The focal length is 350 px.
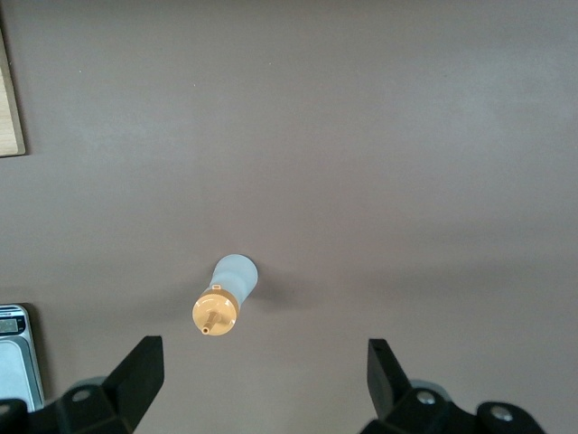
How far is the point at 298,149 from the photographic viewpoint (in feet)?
1.776

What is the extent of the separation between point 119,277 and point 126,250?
0.049m

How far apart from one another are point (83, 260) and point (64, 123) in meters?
0.222

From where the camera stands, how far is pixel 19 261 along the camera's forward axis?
57.7cm

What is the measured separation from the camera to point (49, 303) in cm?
58.7

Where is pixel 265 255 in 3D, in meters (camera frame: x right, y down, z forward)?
(-0.041, 0.060, 0.567)

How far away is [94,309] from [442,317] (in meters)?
0.584

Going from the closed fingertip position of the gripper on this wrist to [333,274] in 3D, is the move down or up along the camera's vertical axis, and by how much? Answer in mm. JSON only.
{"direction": "down", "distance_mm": 31}

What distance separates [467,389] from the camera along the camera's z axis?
59.7 centimetres

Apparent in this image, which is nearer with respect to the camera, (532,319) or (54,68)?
(54,68)

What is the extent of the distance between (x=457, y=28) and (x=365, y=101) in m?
0.170

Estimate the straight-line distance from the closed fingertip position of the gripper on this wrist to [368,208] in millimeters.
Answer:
418

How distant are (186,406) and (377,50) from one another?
0.666m

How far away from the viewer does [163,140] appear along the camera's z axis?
0.543 metres

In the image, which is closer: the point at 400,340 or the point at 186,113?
the point at 186,113

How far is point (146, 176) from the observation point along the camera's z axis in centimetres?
55.2

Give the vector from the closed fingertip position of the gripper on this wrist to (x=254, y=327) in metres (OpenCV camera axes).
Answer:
(-0.051, 0.124, 0.423)

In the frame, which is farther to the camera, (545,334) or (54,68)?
(545,334)

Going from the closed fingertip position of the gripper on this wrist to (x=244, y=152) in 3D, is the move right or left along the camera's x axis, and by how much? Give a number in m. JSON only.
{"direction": "left", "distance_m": 0.062}

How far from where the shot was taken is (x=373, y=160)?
21.33 inches

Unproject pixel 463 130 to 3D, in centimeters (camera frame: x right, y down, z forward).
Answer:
(26.5, -13.5, 53.3)

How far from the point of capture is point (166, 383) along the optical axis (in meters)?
0.605

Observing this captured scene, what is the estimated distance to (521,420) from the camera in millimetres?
92

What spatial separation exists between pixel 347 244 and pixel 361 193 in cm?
8.5

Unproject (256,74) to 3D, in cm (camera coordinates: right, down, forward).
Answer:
(-5.3, -21.7, 52.6)
